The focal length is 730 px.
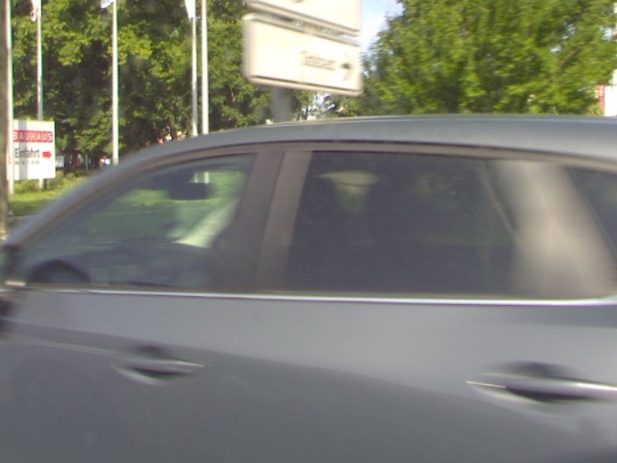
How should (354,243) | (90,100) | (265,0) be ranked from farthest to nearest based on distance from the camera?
(90,100)
(265,0)
(354,243)

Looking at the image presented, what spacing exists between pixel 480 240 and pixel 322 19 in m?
5.05

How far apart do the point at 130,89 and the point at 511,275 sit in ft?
148

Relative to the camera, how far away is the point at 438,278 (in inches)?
133

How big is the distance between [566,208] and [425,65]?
10.9 metres

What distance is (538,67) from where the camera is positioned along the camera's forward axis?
471 inches

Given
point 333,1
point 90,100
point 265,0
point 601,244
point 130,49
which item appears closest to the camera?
point 601,244

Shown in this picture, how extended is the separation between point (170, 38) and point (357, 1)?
44.0m

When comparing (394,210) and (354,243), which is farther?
(394,210)

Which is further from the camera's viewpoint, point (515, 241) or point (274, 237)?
point (274, 237)

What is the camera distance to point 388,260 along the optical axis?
273cm

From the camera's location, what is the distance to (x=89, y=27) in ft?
140

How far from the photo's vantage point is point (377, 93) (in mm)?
13697

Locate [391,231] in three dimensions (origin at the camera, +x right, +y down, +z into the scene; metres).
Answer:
(0.30, 0.00, 2.84)

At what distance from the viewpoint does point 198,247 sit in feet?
12.1

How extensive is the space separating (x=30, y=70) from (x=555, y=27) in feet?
145

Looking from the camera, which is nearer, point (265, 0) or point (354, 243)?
point (354, 243)

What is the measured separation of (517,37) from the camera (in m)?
11.9

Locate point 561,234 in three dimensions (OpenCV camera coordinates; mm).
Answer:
(568, 2, 1781)

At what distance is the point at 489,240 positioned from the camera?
1.88 metres

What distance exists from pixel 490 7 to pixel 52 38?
38042mm

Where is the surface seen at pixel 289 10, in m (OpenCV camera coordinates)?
(-0.16, -1.73, 5.89)

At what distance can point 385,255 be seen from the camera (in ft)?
9.21
